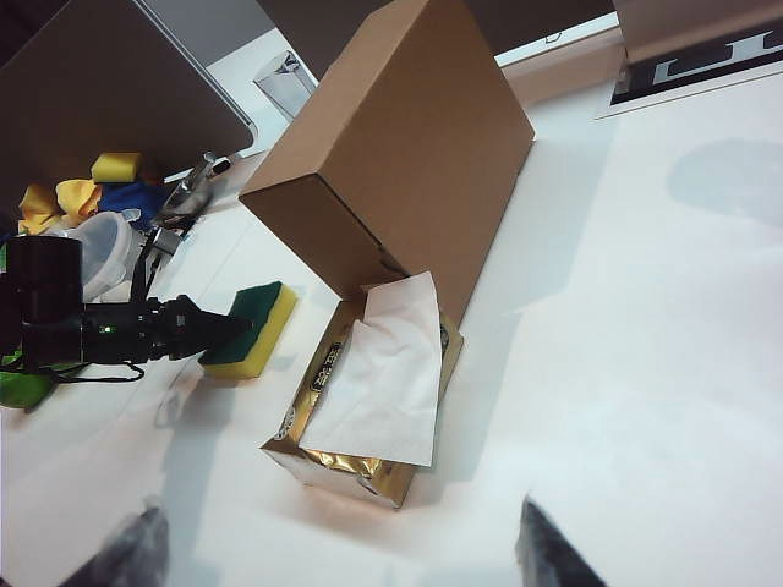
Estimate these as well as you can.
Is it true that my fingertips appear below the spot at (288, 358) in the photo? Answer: yes
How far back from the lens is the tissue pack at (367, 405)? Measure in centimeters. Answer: 36
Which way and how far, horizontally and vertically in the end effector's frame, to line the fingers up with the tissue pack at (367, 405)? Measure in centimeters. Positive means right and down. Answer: [-2, 17]
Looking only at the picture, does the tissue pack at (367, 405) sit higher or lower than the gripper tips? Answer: higher
